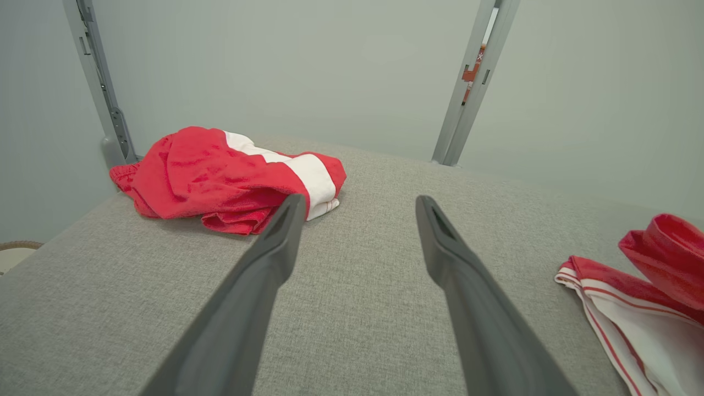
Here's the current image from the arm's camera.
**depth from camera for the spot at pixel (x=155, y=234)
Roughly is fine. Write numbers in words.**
ten inches

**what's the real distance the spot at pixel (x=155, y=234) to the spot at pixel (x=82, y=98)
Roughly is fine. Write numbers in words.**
twenty-two inches

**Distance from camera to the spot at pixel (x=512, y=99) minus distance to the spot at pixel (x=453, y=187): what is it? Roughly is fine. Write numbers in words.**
eleven inches

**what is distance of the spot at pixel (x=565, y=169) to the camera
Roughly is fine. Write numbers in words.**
twenty-nine inches

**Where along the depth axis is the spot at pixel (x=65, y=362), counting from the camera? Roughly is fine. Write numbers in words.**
six inches

